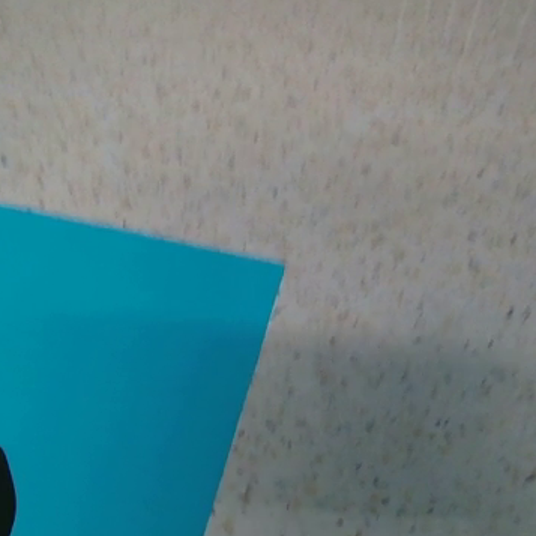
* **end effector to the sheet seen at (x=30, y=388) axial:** 10 cm
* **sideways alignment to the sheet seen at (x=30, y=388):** Left: 9 cm
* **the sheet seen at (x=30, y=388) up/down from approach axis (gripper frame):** Down: 6 cm
